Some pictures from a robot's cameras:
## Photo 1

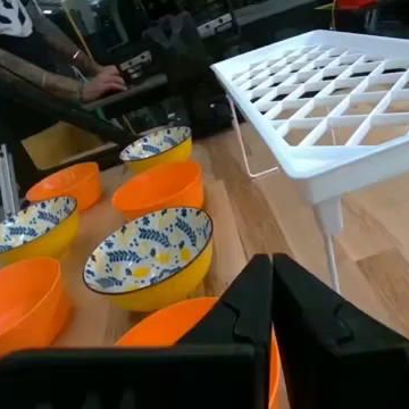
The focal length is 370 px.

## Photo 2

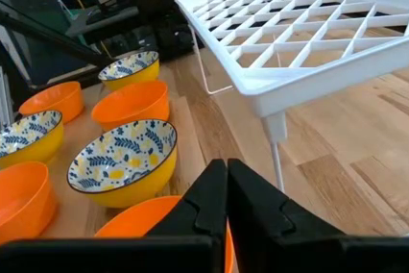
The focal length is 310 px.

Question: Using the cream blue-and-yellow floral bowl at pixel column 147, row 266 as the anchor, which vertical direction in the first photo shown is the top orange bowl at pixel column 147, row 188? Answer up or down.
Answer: up

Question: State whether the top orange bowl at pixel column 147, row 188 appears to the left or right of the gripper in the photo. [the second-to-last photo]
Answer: left

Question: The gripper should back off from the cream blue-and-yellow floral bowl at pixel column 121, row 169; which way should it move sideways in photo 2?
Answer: right

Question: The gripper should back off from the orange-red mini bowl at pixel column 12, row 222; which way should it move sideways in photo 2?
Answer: right

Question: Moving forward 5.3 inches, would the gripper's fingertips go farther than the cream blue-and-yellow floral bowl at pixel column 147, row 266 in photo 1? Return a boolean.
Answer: false

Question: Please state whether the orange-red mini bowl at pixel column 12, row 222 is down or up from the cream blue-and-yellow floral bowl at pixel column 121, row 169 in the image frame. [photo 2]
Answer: down

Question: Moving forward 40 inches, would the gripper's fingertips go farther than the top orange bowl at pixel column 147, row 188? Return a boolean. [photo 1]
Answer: true

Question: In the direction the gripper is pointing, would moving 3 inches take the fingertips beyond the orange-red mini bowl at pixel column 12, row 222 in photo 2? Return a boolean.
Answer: false

